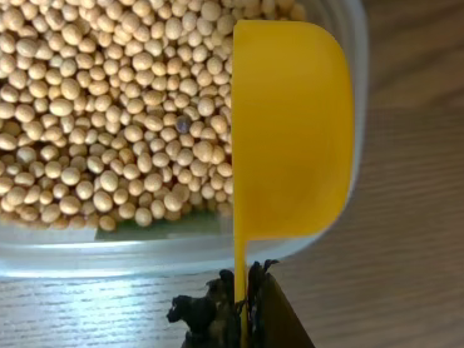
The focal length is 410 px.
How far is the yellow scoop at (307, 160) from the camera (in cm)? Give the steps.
Actual size ≈ 3.0 cm
Opposite edges: (233, 160), (351, 160)
Size in pixels = 351 - 233 = 118 px
Distance from the camera = focal length × actual size / size in pixels = 410 × 3.0 / 118 = 10.4 cm
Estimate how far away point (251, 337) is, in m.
0.070
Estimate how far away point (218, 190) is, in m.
0.165
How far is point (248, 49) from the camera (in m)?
0.099
